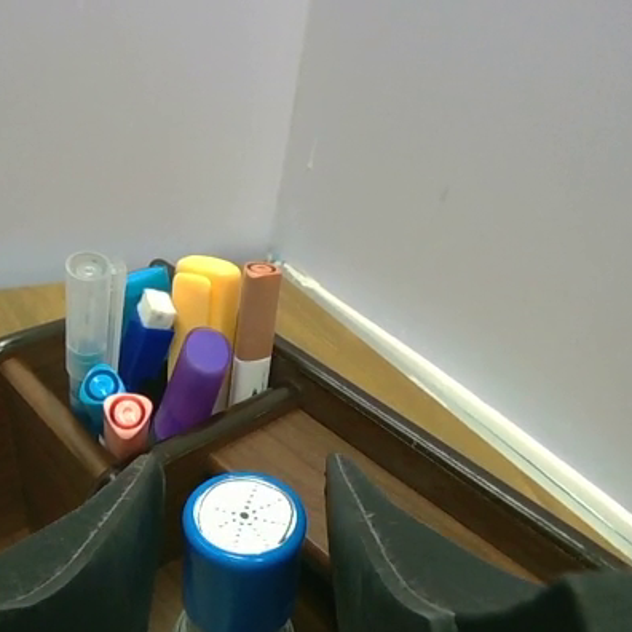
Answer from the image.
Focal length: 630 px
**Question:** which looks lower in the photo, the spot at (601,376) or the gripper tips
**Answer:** The gripper tips

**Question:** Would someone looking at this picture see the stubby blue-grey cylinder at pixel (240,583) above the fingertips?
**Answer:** No

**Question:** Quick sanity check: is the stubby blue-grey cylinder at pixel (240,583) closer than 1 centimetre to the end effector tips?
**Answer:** No

